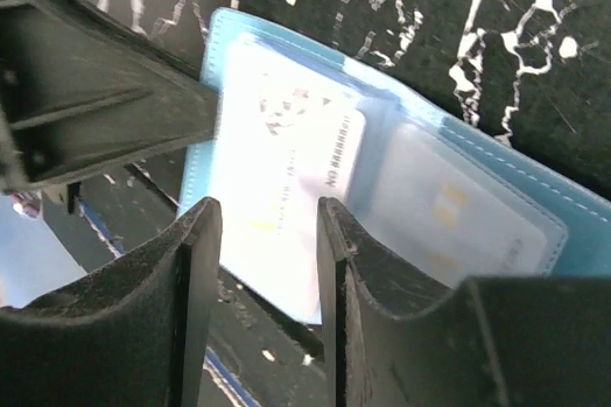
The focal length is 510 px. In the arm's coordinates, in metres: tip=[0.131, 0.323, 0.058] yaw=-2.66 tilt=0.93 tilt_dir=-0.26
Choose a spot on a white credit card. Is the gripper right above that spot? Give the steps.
White credit card: pixel (289, 128)
Where the gripper would land: (319, 186)
Offset right in the picture ≈ -0.012 m
Offset up in the picture ≈ 0.018 m
Picture right, in the arm's axes = (cos(yaw), sin(yaw)) = (cos(-2.66), sin(-2.66)) = (-0.886, -0.463)
Picture up, in the arm's axes = (-sin(yaw), cos(yaw)) = (0.463, -0.886)
Move = offset right × picture right + offset up × picture up = -0.012 × (-0.886, -0.463) + 0.018 × (0.463, -0.886) = (0.019, -0.010) m
Target = tip + move = (0.131, 0.323) + (0.019, -0.010) = (0.150, 0.313) m
Length of the move = √(0.019² + (-0.010)²) = 0.021 m
Lined up (within 0.02 m)? 0.021 ≥ 0.02, so no
